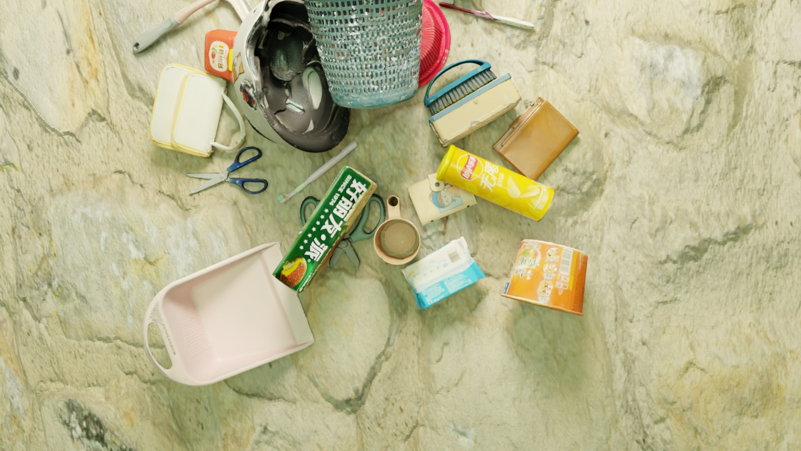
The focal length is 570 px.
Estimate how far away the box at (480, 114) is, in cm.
106.2
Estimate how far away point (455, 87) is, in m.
1.049
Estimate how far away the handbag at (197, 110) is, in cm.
111.1
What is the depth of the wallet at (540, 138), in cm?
108.2
